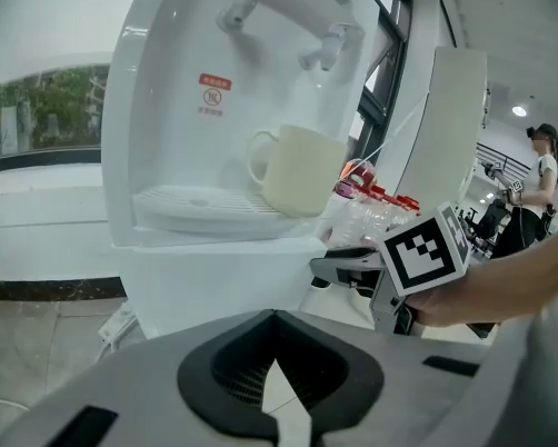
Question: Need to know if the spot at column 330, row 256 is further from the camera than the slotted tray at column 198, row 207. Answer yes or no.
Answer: Yes

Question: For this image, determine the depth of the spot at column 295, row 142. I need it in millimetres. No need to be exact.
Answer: 158 millimeters

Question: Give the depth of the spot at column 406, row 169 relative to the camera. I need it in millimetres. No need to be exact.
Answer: 1057 millimeters

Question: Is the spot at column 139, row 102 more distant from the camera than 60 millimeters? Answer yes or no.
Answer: Yes

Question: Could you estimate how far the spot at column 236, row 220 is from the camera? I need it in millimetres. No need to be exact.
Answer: 172 millimeters

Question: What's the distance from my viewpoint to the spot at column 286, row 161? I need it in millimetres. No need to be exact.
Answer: 168 millimeters

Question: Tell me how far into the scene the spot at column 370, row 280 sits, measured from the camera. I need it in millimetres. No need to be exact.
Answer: 183 millimeters

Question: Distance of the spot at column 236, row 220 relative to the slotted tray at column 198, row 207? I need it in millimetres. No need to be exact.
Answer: 40 millimeters

